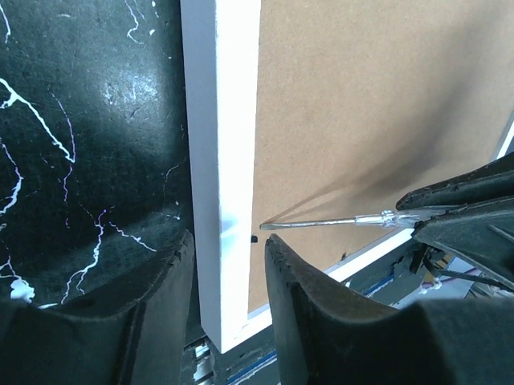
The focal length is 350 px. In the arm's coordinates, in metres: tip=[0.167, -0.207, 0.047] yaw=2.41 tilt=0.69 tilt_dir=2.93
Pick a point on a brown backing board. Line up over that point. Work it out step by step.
Brown backing board: pixel (391, 76)
Spot straight below the gripper: (211, 222)
Offset right in the picture ~ 0.114 m
Offset up in the picture ~ 0.051 m
Picture right, in the arm's axes = (cos(yaw), sin(yaw)) = (cos(2.41), sin(2.41)) = (-0.744, 0.668)
Picture up, in the arm's axes = (-sin(yaw), cos(yaw)) = (-0.668, -0.744)
Move = offset right * picture right + offset up * picture up = 0.114 * (-0.744, 0.668) + 0.051 * (-0.668, -0.744) = (-0.119, 0.038) m
New position = tip + move = (0.167, -0.207) + (-0.119, 0.038) = (0.048, -0.169) m
Length of the move = sqrt((-0.119)**2 + 0.038**2) = 0.125 m
Lined up already (within 0.02 m)? 0.125 >= 0.02, so no
